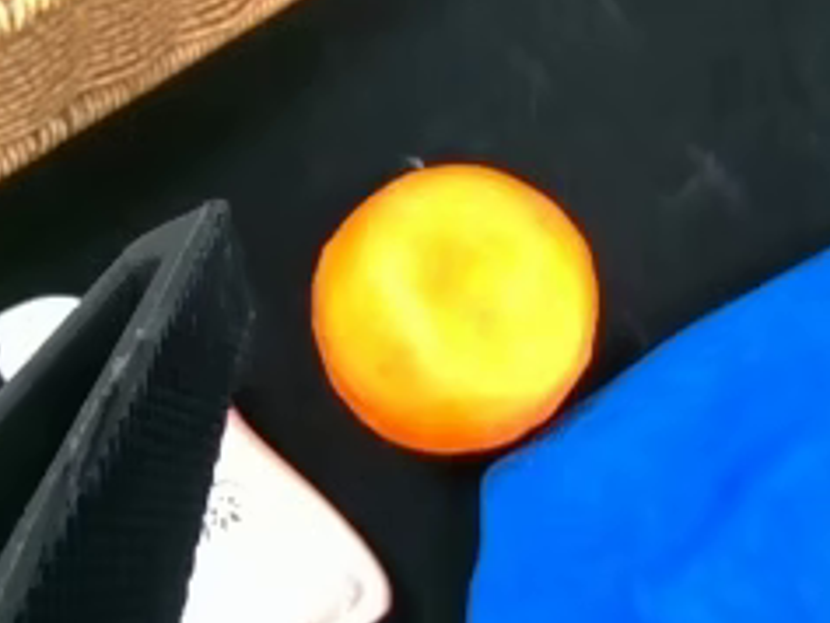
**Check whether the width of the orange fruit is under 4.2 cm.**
No.

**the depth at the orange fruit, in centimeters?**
Approximately 27.6 cm.

